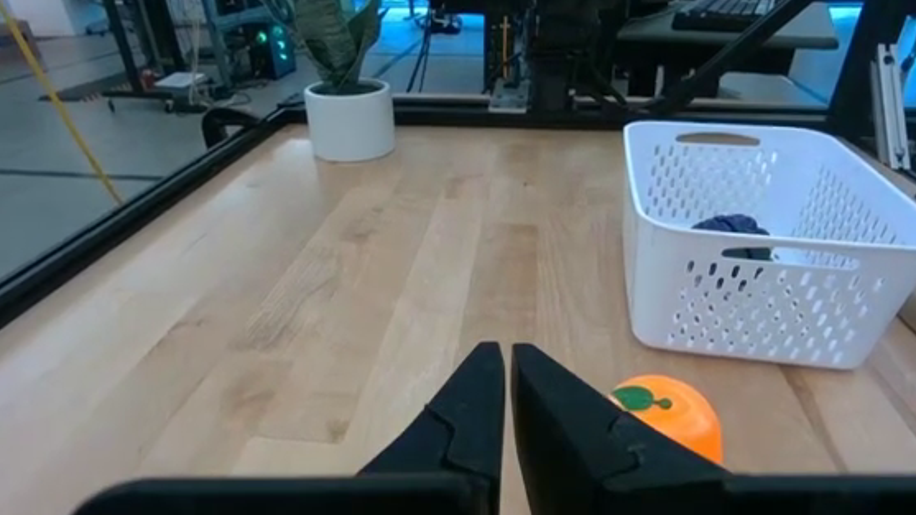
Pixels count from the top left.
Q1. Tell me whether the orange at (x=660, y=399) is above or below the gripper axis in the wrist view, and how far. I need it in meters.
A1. Nudge it 0.071 metres down.

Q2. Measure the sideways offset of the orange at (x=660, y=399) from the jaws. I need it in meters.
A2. Probably 0.075 metres right.

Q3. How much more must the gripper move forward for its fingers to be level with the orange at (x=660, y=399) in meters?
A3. Something like 0.100 metres.

